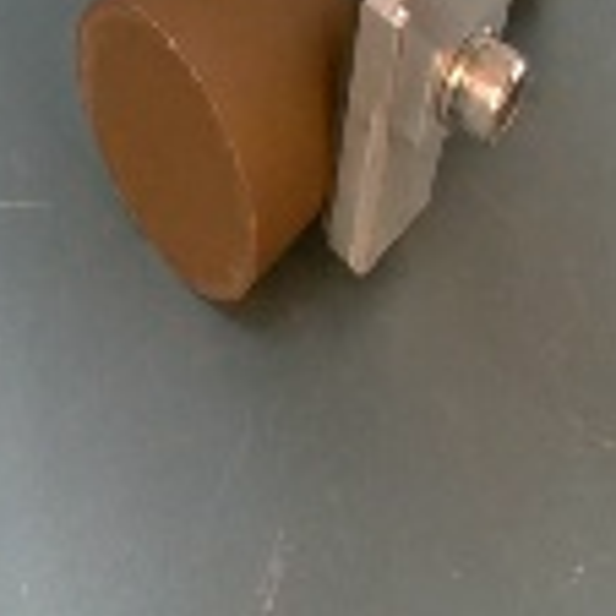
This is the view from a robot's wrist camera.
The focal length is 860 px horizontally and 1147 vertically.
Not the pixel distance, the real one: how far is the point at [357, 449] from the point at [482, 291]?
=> About 0.033 metres apart.
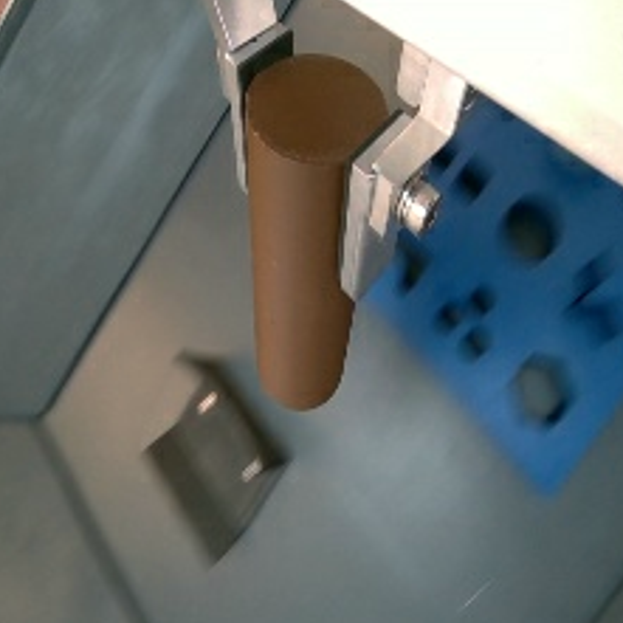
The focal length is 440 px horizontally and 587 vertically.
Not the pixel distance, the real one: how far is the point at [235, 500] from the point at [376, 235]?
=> About 0.392 metres apart.
